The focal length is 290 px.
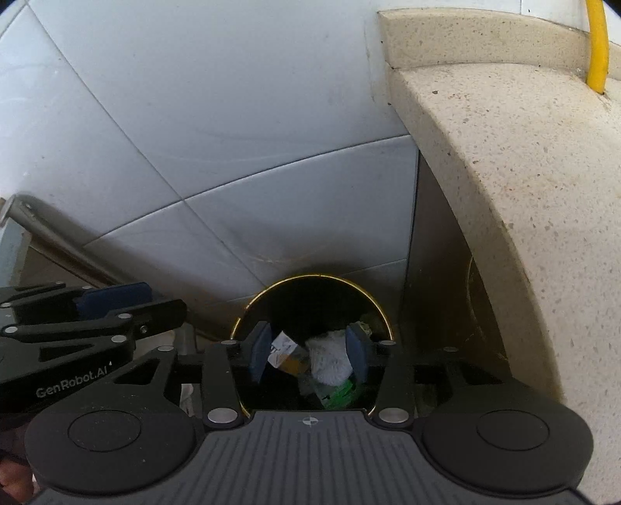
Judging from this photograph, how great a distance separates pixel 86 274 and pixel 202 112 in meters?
0.26

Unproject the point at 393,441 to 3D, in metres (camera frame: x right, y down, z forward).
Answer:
(0.016, 0.035, 0.048)

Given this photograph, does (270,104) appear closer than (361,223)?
Yes

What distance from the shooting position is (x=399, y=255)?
41.3 centimetres

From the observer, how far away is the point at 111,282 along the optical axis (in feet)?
1.07

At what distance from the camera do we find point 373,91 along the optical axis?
7.24 inches

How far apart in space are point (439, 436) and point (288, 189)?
249 millimetres

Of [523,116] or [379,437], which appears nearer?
[379,437]

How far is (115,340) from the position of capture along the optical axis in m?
0.10

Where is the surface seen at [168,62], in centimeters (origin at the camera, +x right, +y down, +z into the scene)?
(-9.2, -13.1, 13.7)

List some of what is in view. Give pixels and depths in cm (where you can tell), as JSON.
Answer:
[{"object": "speckled beige stone counter", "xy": [505, 163], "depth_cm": 10.5}, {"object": "white paper scrap", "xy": [281, 348], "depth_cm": 45.2}, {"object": "white foam net", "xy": [330, 357]}]

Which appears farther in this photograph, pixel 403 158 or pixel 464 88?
pixel 403 158

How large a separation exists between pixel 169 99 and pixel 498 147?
8.11 inches

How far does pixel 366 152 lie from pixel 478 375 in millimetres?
211

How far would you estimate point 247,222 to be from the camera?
0.30 metres

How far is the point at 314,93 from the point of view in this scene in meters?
0.18

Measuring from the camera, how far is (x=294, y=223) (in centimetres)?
31.7

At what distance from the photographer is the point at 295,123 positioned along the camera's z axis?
0.20 m
